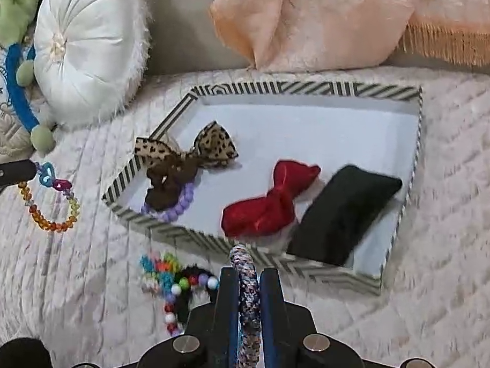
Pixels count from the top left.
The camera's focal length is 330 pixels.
Input: If a scanner moves across this frame left to right, which of the black pouch at (356, 194) or the red bow at (266, 214) gets scanned earlier?
Output: The red bow
Input: If the red bow at (266, 214) were turned to face away from the black pouch at (356, 194), which way would it face in the image, right or left?
Output: Left
